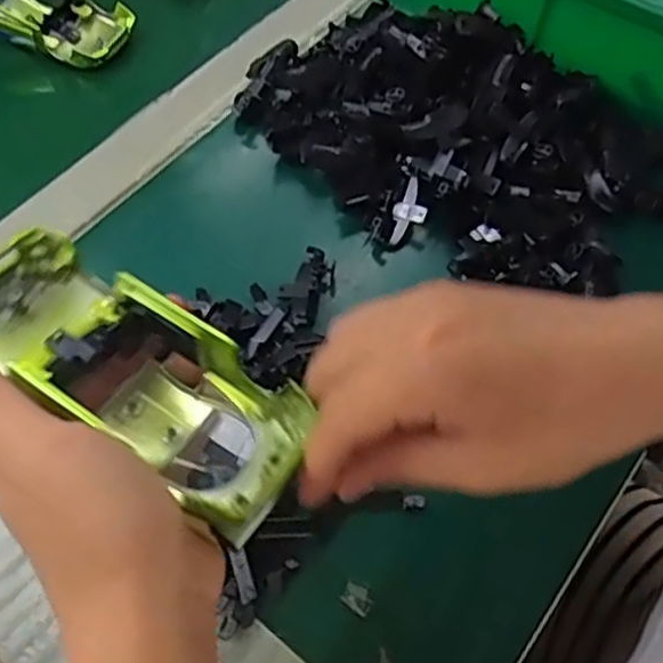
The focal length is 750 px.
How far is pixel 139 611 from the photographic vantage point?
0.210 m

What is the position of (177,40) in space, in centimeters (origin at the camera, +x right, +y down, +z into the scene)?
(-10.8, -20.4, 52.7)

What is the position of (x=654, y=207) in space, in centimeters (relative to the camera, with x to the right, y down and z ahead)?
(17.6, -6.8, 40.7)

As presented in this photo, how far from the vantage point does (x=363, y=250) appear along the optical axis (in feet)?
1.343

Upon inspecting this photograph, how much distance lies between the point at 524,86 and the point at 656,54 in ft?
0.234

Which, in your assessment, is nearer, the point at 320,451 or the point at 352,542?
the point at 320,451

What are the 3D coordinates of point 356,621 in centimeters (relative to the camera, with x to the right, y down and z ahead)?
(1.0, 11.7, 30.7)

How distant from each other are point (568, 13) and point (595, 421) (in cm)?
27.8

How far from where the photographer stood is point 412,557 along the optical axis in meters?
0.318

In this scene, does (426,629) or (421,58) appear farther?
(421,58)

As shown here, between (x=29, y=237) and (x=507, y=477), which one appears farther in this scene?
(x=29, y=237)

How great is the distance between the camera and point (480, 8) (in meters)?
0.446

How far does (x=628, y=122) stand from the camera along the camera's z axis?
17.16 inches

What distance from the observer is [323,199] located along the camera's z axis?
425mm

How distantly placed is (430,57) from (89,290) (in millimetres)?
240

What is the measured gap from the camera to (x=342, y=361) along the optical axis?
24.6cm

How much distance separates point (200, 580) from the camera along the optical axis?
24.0 cm

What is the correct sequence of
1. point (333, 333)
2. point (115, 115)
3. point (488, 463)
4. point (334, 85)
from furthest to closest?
point (115, 115) > point (334, 85) > point (333, 333) > point (488, 463)

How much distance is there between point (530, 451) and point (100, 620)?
13.3 centimetres

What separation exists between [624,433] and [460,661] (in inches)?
4.94

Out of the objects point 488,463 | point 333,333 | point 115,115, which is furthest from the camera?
point 115,115

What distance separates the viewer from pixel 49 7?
0.505 m

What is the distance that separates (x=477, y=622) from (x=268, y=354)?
0.151 m
